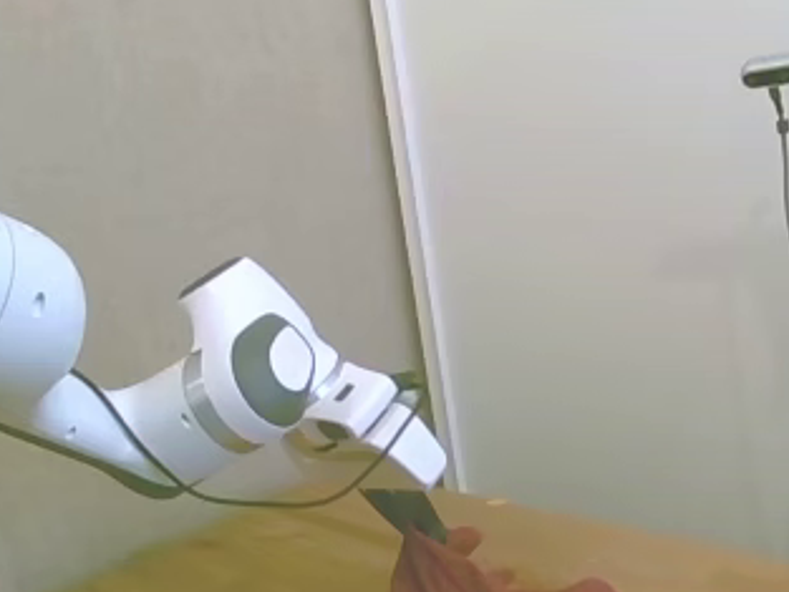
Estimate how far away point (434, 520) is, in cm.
98.0
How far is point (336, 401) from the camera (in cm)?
87.2
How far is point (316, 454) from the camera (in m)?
0.974
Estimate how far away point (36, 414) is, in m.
0.676
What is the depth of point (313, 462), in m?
0.991
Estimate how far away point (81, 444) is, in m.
0.747
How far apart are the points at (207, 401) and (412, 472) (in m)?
0.193
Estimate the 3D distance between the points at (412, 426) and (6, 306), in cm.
37.9
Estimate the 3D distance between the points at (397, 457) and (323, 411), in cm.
7.6
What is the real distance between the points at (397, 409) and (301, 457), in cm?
17.5
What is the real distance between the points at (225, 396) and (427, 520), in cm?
28.2
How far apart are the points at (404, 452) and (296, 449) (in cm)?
17.6
